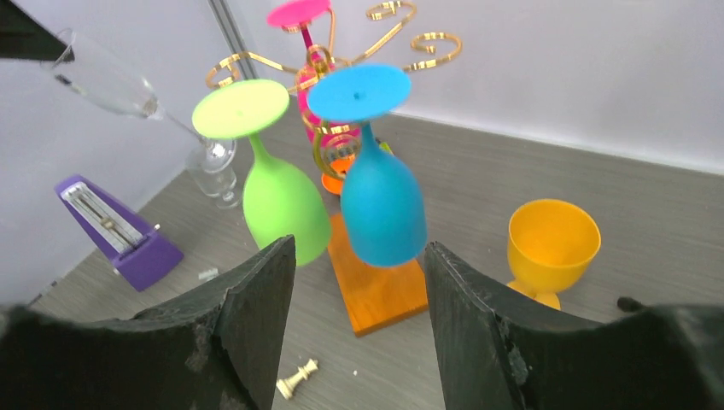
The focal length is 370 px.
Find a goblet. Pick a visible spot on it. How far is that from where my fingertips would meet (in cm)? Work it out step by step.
Where the fingertips would meet: pixel (356, 248), depth ≈ 14.9 cm
Goblet: pixel (554, 235), depth ≈ 41.2 cm
Ahead = object depth − fingertip depth = 41.2 − 14.9 = 26.3 cm
Right of the fingertips ≈ 21.7 cm
Down from the fingertips ≈ 1.6 cm
Distance = √(ahead² + right² + down²) = √(26.3² + 21.7² + 1.6²) = 34.1 cm
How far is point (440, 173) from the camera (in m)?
0.68
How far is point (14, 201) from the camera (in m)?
0.65
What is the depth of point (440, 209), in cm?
62.6
